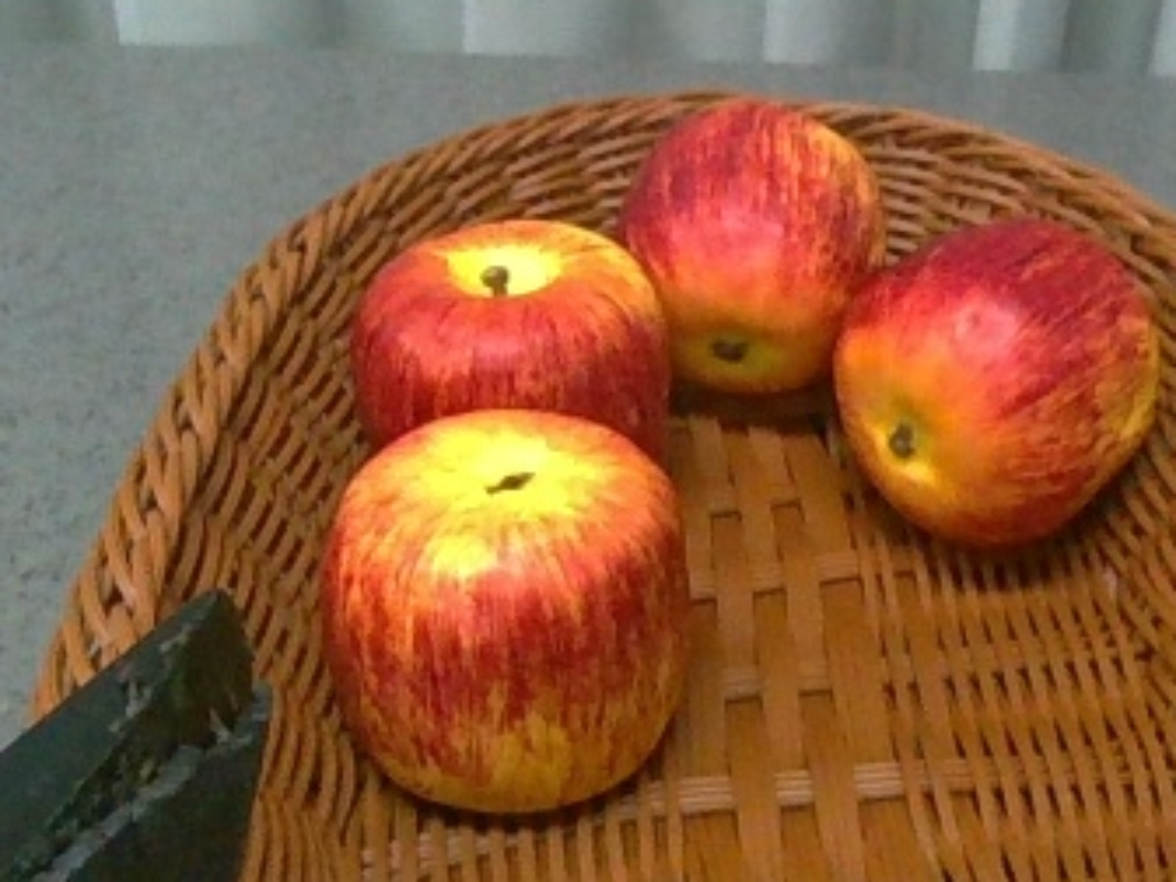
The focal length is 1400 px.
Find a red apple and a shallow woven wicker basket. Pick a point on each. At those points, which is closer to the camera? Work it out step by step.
Red apple: at (502, 313), depth ≈ 29.8 cm
Shallow woven wicker basket: at (1030, 841), depth ≈ 25.5 cm
Compare the depths: 25.5 < 29.8
Closer: shallow woven wicker basket
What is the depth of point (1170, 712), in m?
0.283
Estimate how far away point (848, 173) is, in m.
0.356
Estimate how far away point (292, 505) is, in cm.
29.5
